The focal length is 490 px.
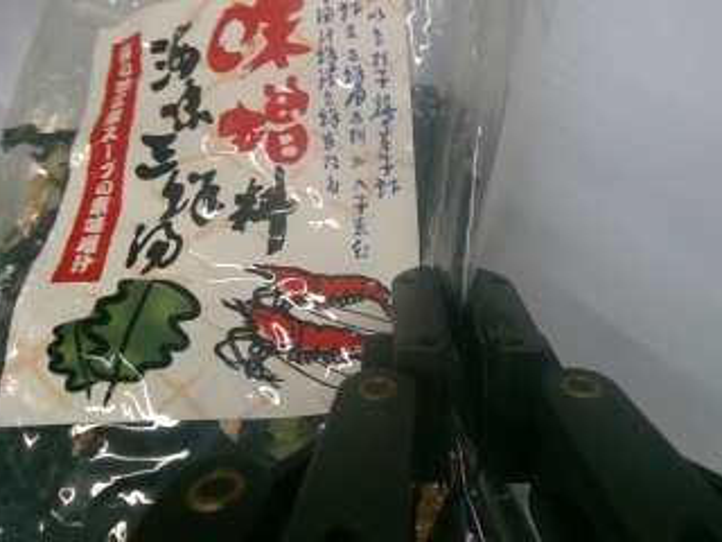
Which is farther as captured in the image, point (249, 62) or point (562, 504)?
point (249, 62)

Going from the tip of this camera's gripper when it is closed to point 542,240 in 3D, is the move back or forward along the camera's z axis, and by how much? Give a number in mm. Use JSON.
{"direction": "forward", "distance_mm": 27}

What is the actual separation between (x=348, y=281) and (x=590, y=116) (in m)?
0.10

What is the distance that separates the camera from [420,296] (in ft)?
0.29

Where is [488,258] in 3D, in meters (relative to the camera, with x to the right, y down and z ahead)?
(0.037, -0.004, 0.140)

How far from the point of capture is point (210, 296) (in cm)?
10.1

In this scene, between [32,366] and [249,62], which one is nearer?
[32,366]

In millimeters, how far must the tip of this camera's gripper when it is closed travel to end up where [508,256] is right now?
38

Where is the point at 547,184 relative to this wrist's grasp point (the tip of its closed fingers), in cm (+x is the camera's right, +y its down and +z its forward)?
(3.7, -3.2, 3.1)

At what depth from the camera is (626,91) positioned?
0.471 feet

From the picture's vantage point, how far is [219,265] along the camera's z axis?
10.5cm

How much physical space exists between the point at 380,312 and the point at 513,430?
0.03 m

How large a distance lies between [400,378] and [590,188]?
0.325 ft

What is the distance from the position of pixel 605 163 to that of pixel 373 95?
74 millimetres

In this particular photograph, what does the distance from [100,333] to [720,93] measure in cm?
17.7

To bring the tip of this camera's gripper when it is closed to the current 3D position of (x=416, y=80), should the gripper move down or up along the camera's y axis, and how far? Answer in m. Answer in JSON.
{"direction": "up", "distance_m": 0.053}

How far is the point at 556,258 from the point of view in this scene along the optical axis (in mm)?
136

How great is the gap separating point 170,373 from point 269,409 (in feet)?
0.07

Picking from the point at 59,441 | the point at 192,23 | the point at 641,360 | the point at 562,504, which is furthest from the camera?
the point at 192,23

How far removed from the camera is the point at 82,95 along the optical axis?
161mm

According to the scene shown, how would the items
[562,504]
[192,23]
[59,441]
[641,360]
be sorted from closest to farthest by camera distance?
[562,504], [59,441], [641,360], [192,23]

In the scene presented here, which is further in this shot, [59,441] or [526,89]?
[526,89]

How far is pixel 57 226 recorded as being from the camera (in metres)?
0.13

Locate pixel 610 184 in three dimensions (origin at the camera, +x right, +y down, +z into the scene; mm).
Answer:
(73, -26, 137)

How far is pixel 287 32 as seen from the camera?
133 mm

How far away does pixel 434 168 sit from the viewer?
0.10 meters

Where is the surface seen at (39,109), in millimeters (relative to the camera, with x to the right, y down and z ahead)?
(-105, -53, 171)
